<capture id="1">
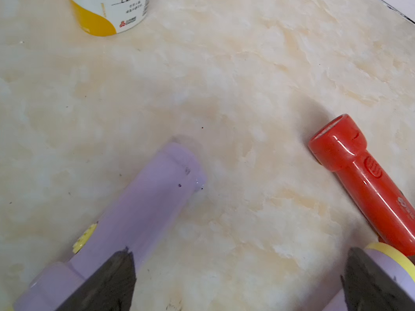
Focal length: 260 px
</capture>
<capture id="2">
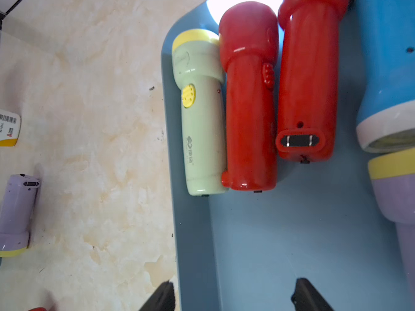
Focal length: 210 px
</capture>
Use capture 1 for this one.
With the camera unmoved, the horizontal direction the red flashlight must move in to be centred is left.
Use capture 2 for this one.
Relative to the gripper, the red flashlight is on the right.
